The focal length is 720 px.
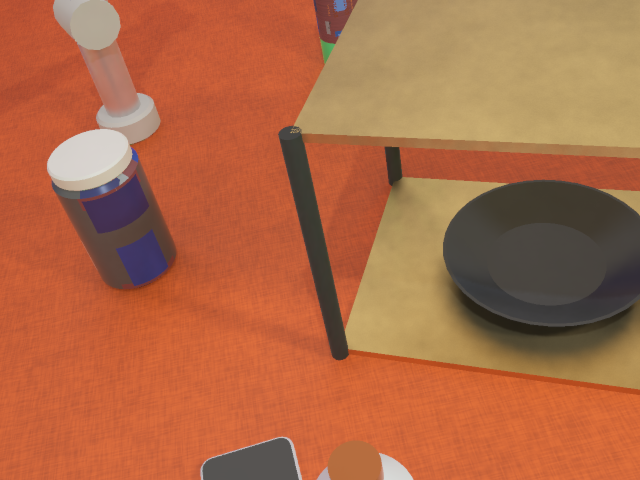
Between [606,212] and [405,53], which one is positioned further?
[606,212]

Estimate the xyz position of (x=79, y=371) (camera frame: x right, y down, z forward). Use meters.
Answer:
(-0.221, 0.121, 0.656)

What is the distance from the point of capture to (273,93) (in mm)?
947

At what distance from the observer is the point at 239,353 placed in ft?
2.105

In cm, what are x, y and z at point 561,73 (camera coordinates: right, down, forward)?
(15.6, -10.8, 46.2)

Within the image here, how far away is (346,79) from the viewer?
498 mm

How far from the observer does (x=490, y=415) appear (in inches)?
21.96

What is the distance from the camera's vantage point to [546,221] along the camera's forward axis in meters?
0.682

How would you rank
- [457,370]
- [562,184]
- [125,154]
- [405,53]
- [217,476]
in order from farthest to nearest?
[562,184] > [125,154] > [457,370] > [217,476] > [405,53]

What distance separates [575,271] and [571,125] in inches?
9.60

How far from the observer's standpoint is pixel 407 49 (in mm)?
514

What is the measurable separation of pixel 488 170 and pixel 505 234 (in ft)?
0.367

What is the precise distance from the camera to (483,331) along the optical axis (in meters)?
0.607

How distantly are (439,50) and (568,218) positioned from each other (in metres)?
0.254

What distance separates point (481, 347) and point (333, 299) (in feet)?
0.440

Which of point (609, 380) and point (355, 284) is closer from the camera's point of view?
point (609, 380)

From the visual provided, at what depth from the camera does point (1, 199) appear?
87.2cm
